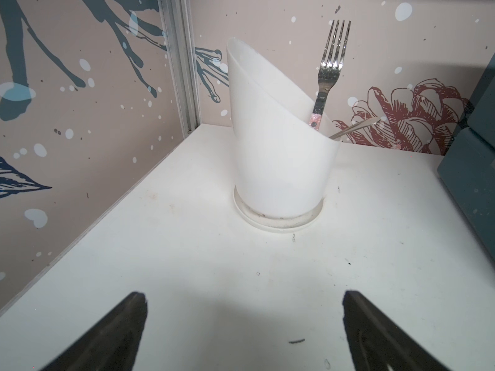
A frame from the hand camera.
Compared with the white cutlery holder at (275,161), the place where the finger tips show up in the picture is lower.
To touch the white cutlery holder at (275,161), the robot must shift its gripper 0.027m to the right, 0.021m up and 0.105m forward.
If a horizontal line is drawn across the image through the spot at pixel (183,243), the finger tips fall below it.
